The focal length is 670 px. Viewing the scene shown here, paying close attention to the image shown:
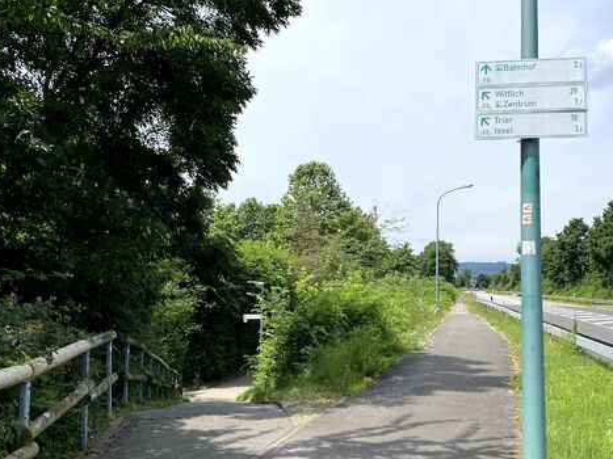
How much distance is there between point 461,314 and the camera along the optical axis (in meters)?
44.6

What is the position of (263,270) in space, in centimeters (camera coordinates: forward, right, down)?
(3296, -212, 203)

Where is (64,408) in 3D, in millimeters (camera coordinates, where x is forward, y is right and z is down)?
(5775, -2049, 1523)

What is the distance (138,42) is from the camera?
7689 mm

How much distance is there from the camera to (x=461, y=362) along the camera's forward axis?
14368mm

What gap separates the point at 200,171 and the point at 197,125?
5.18 feet

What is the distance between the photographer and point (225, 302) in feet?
84.7

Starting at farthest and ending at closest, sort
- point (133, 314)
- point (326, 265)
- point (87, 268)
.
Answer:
point (326, 265)
point (133, 314)
point (87, 268)

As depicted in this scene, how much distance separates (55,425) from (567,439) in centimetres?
490

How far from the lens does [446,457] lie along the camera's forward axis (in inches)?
246

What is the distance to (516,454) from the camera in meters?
6.35

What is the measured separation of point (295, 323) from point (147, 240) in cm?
344

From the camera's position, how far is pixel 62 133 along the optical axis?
10.3m

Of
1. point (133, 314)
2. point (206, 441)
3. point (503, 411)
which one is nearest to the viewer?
point (206, 441)

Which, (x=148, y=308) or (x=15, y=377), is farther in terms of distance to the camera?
(x=148, y=308)

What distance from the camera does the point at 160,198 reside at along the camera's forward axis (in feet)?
40.4

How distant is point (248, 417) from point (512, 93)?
17.9 ft

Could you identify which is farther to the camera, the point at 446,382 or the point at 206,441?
the point at 446,382

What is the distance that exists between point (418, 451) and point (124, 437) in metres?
3.10

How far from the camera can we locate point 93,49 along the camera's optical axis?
11.4 metres

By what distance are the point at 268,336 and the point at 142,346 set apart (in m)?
2.85

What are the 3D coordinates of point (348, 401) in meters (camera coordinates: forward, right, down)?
(9.34, 0.59, 2.41)

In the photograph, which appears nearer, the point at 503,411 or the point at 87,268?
the point at 503,411
